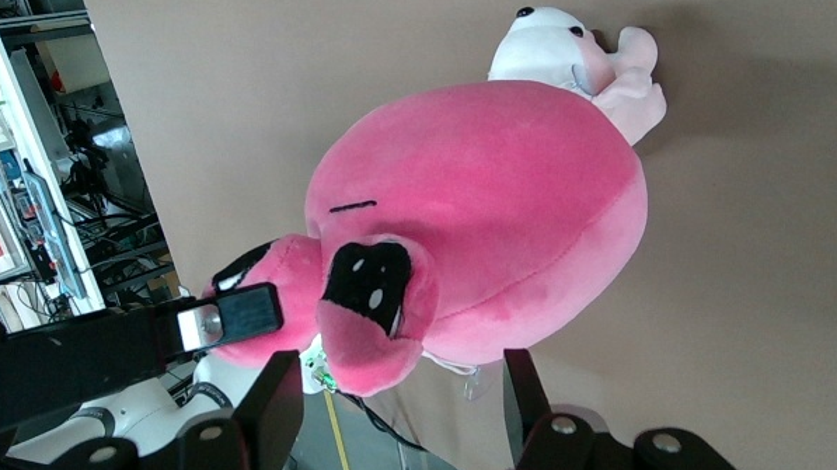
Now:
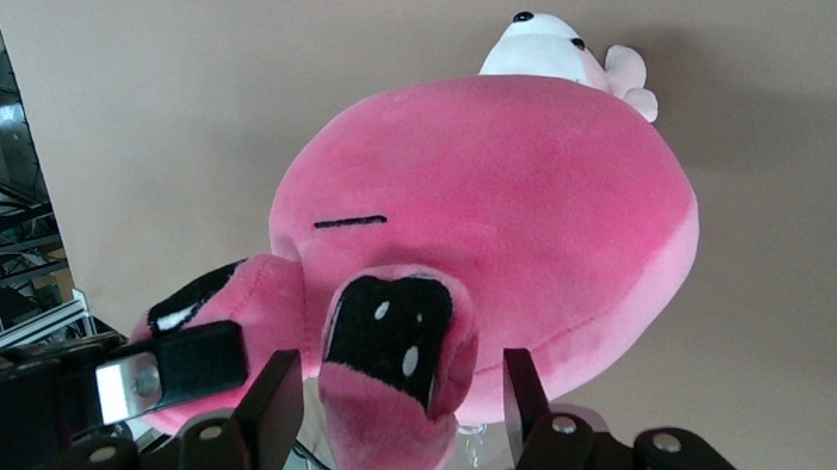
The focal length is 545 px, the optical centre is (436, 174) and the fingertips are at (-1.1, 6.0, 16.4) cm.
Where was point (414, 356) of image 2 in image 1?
[379, 295]
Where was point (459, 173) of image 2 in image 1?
[428, 165]
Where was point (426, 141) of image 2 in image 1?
[408, 141]
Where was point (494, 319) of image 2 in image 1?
[453, 274]
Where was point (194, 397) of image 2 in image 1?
[245, 337]
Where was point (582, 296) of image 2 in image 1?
[524, 256]
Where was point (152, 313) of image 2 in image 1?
[215, 278]
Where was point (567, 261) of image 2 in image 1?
[510, 229]
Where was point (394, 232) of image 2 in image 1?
[381, 212]
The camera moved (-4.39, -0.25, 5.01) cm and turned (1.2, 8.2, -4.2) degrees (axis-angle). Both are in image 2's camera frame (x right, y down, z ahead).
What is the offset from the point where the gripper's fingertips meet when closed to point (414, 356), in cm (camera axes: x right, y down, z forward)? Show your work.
Same point in image 1: (379, 295)
Lens distortion: small
With the camera's turn undone = (379, 295) rotated by (-1.2, -8.2, 4.2) degrees = (288, 303)
Shift in x = 288 - 414 = -126 px
Pixels from centre = 288 - 436 = -148 px
Depth = (focal length × move right - pixels from centre × move ahead) / shift = (545 × (-4.39) - (-148) × 5.01) / (-126) = (-2392.55 - (-741.48)) / (-126) = -1651.07 / (-126) = 13.1 cm
Right of the camera = (x - centre x) × depth / focal length = (414 - 436) × 13.1 / 545 = -0.5 cm
Down from the camera = (y - centre y) × depth / focal length = (356 - 174) × 13.1 / 545 = 4.4 cm
Offset = (right, down, depth) - fingertips = (-0.5, 4.4, 13.1) - (-1.1, 6.0, 16.4) = (0.6, -1.6, -3.3) cm
Between the fingers? no
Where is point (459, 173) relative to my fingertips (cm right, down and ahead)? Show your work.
Same point in image 1: (428, 165)
Lens distortion: small
With the camera's turn undone = (428, 165) rotated by (-1.2, -8.2, 4.2) degrees = (350, 173)
Shift in x = 350 - 459 = -109 px
Pixels from centre = 350 - 436 = -86 px
Depth = (focal length × move right - pixels from centre × move ahead) / shift = (545 × (-4.39) - (-86) × 5.01) / (-109) = (-2392.55 - (-430.86)) / (-109) = -1961.69 / (-109) = 18.0 cm
Right of the camera = (x - centre x) × depth / focal length = (459 - 436) × 18.0 / 545 = 0.8 cm
Down from the camera = (y - centre y) × depth / focal length = (173 - 174) × 18.0 / 545 = 0.0 cm
Offset = (right, down, depth) - fingertips = (0.8, 0.0, 18.0) - (-1.1, 6.0, 16.4) = (1.9, -6.0, 1.6) cm
Between the fingers? no
